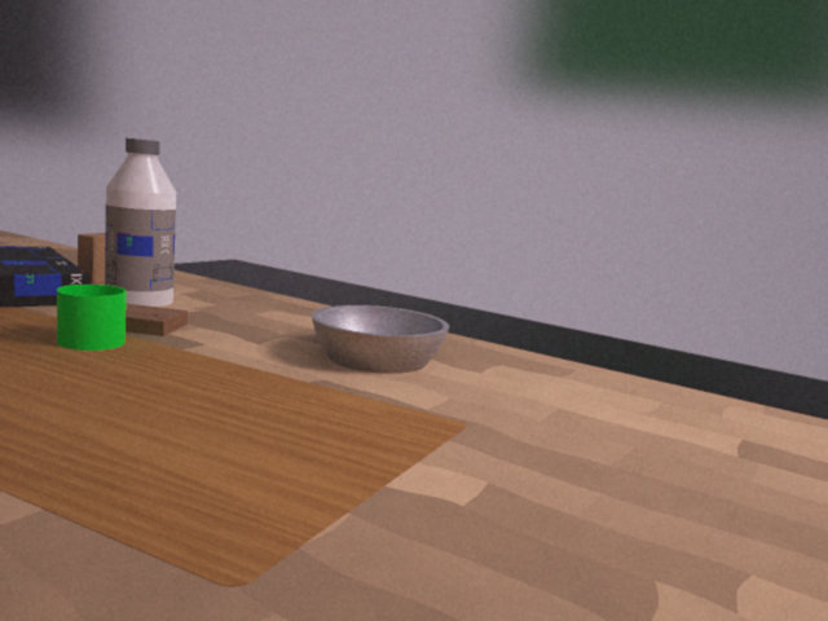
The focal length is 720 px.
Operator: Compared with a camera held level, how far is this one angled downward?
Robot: About 11°.
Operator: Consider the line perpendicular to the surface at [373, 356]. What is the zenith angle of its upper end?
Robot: About 63°.
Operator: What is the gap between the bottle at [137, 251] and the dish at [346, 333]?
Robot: About 190 mm.
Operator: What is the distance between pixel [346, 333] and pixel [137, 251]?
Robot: About 260 mm.
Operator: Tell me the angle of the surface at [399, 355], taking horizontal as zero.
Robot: About 64°.
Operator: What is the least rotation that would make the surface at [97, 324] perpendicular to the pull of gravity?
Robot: About 90°.
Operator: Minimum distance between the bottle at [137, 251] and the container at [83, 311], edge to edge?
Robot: About 111 mm.
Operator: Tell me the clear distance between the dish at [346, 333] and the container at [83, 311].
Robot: About 139 mm.
